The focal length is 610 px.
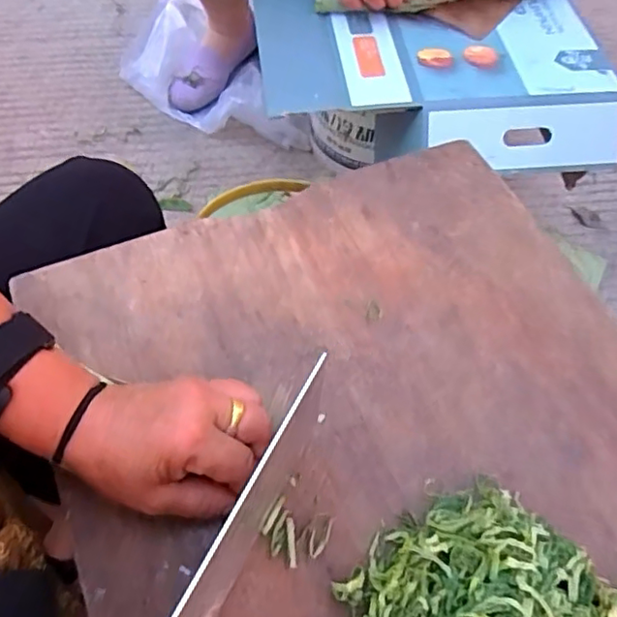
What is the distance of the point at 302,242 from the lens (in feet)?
1.544

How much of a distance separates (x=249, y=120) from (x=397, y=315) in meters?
0.697

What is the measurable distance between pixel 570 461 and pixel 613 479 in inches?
1.02

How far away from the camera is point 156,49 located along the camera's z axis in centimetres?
104.1

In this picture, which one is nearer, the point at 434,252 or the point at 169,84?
the point at 434,252

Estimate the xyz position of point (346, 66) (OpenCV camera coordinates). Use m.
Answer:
(0.045, -0.300, 0.737)

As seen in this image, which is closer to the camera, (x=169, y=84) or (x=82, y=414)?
(x=82, y=414)

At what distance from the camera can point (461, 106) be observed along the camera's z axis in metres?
0.709

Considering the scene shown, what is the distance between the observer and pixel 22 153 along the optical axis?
0.980 meters

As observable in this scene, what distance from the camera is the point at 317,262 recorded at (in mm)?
462

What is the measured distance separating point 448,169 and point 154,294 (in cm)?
26.9

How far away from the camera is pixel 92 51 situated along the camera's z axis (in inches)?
43.61

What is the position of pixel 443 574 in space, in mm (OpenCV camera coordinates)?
(72, 144, 350)

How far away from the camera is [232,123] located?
1016 mm

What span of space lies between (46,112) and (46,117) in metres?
0.014

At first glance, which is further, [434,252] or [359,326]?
[434,252]

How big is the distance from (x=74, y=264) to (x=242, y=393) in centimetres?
17.7

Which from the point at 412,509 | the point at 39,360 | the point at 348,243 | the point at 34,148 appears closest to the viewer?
the point at 39,360

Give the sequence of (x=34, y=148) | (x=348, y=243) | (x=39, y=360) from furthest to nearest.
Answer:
(x=34, y=148), (x=348, y=243), (x=39, y=360)

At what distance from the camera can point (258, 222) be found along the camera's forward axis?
0.480 meters

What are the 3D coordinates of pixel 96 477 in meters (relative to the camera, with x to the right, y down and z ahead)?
(-0.113, 0.089, 0.322)

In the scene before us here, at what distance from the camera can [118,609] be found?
0.334m

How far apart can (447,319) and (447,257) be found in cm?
5.6
